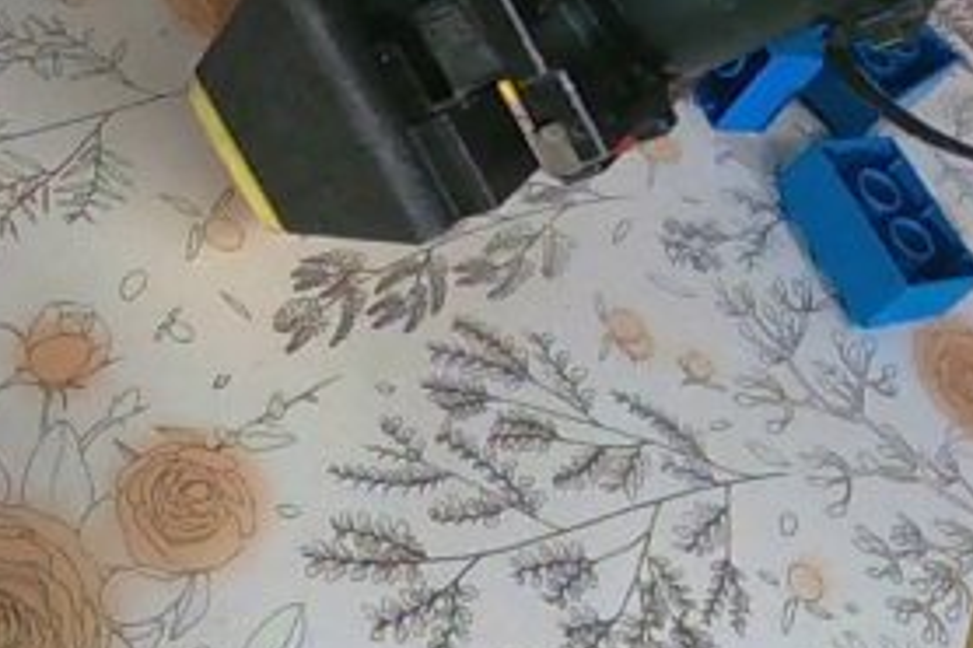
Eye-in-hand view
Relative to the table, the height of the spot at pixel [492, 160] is 2.7 inches.
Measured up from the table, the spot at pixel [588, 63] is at 3.6 inches.
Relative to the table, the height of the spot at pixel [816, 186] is 0.6 inches.
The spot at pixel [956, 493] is 0.0 inches above the table.
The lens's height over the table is 9.1 inches.
